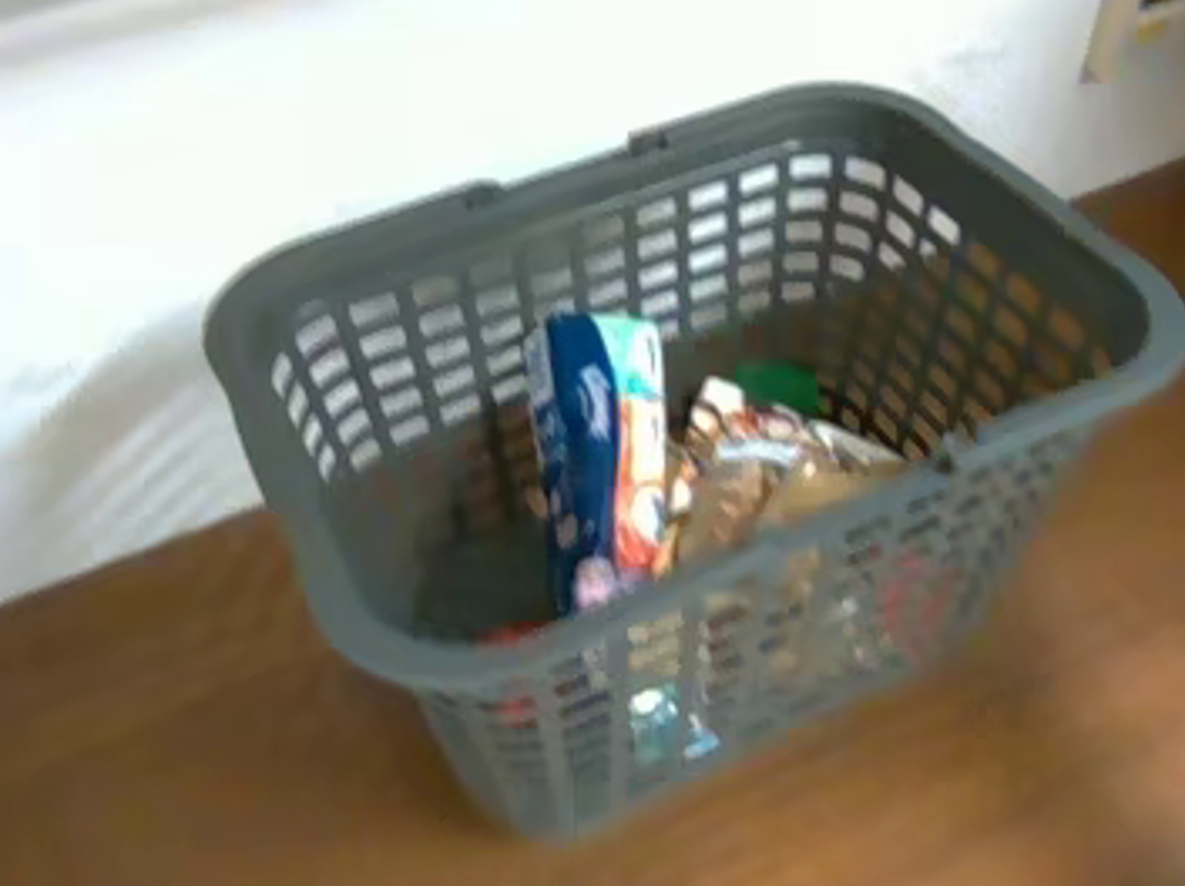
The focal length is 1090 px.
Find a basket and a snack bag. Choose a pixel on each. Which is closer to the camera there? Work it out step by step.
Basket: pixel (803, 226), depth ≈ 72.3 cm
Snack bag: pixel (595, 357), depth ≈ 64.4 cm
Depths: 64.4 < 72.3
Answer: snack bag
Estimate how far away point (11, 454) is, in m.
0.691
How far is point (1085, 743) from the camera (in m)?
0.685
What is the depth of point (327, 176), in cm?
67.0
